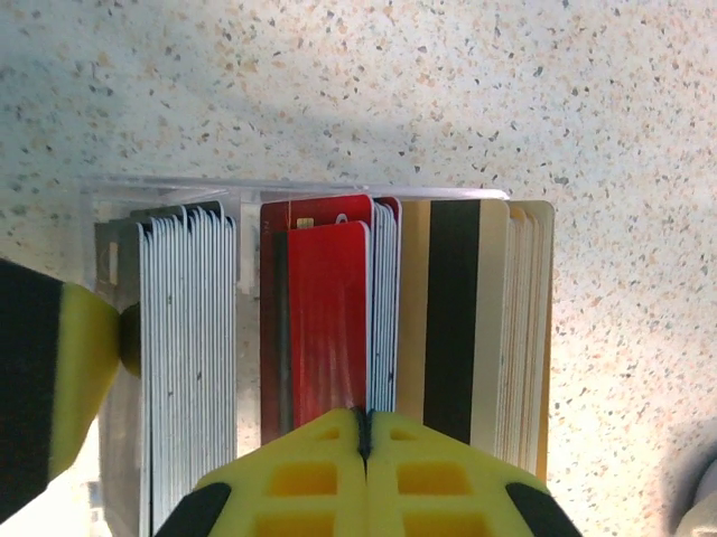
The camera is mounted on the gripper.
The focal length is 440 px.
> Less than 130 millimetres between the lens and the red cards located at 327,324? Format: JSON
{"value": true}
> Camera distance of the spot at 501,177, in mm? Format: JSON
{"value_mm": 181}
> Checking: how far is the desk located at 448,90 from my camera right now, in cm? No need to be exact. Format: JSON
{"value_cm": 17}
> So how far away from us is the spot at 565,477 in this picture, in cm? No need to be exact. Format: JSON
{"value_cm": 21}
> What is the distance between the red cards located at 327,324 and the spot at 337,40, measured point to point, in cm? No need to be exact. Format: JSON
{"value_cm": 11}
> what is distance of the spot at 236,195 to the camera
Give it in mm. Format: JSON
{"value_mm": 150}
